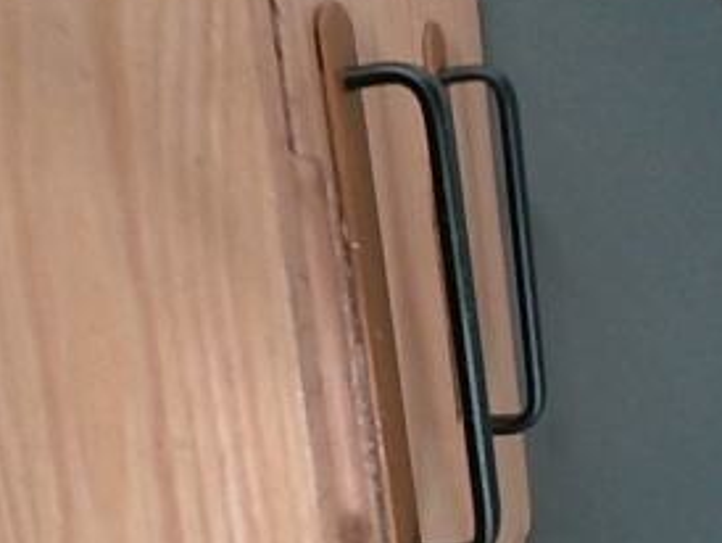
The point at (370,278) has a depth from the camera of 323 mm.
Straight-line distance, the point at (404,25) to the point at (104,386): 203 mm.
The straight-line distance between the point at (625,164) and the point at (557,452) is 167 mm.
